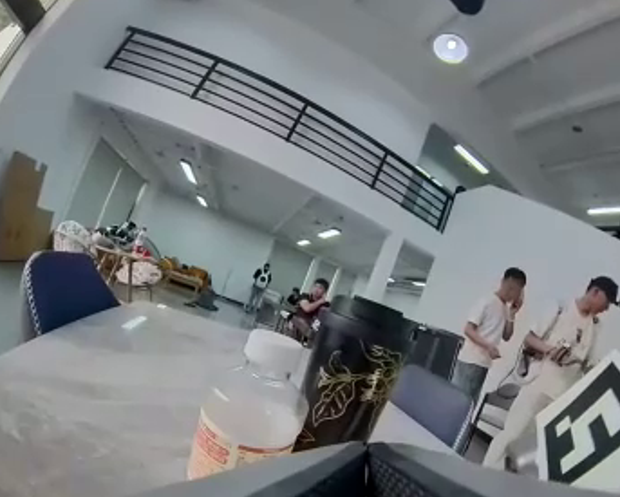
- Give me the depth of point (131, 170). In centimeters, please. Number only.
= 623.4
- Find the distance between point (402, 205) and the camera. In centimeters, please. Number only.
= 459.7
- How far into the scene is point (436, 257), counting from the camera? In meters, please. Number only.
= 4.410
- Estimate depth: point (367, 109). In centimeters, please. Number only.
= 452.8
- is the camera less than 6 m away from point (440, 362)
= Yep
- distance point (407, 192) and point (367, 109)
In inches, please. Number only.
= 63.1
